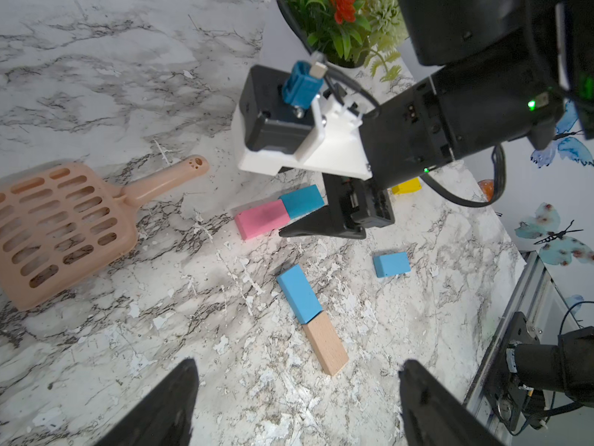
Q1. Give me the width of the tan block located at [329, 350], please. Answer in millimeters.
A1. 32

